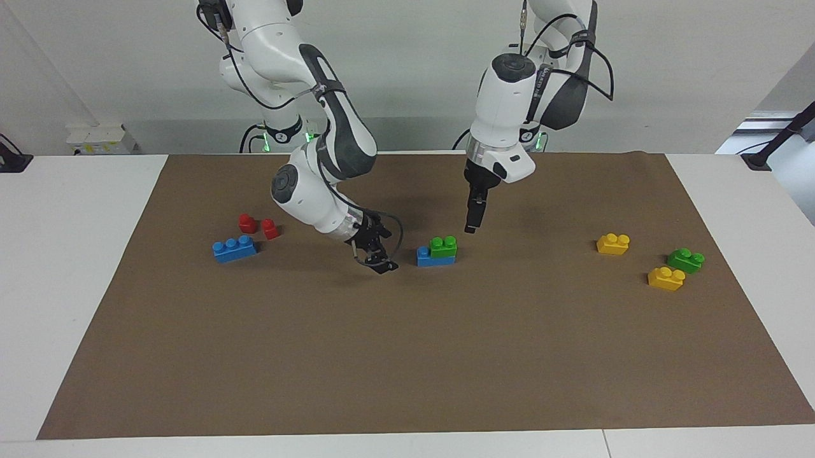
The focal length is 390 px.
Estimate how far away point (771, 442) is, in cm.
78.8
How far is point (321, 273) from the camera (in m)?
0.988
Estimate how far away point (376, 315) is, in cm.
92.3
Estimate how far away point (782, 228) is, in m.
1.110
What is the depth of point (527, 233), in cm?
107.3
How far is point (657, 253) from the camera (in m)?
1.042
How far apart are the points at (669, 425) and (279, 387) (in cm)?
81.2
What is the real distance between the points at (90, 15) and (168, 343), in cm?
136.2
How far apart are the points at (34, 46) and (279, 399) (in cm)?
175.2
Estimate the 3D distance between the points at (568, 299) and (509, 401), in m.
0.293
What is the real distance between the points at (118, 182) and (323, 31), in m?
0.922
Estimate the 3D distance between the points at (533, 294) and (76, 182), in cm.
132.1
